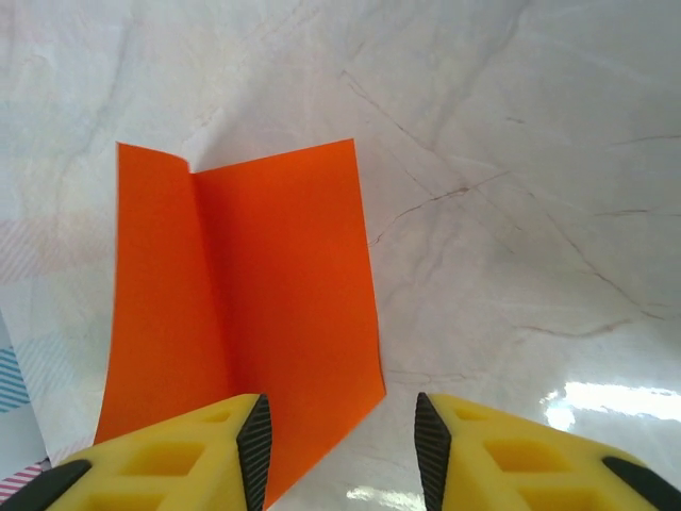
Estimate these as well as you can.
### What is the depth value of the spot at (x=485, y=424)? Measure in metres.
I'd estimate 0.073 meters.

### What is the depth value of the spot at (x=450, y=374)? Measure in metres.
I'd estimate 0.144 meters.

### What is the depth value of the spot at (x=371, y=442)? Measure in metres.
I'd estimate 0.176 meters.

